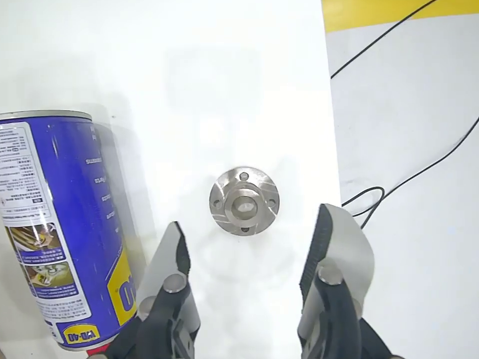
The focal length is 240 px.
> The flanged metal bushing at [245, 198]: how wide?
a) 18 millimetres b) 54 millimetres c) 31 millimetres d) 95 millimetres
b)
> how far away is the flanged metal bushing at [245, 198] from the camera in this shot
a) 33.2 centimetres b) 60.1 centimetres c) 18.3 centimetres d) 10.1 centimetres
c)
